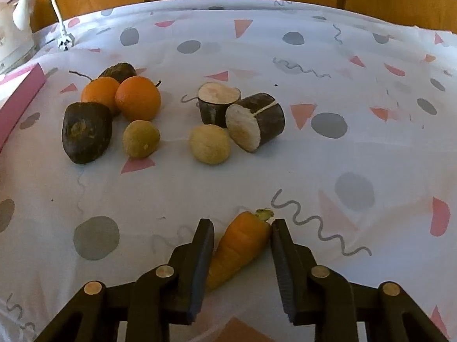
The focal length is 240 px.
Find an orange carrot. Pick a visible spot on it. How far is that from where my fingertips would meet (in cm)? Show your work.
Where the fingertips would meet: at (243, 227), depth ≈ 12.9 cm
Orange carrot: at (239, 248), depth ≈ 10.9 cm
Ahead = object depth - fingertip depth = 10.9 - 12.9 = -2.0 cm
Right of the fingertips ≈ -0.2 cm
Down from the fingertips ≈ 0.5 cm
Total distance = √(ahead² + right² + down²) = √((-2.0)² + (-0.2)² + 0.5²) = 2.1 cm
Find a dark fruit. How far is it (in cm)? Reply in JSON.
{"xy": [86, 131], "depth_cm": 14.8}
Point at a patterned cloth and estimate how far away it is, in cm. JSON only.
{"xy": [364, 123], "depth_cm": 19.5}
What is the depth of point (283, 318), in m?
0.097
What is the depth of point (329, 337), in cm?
4.8
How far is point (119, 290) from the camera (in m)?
0.070
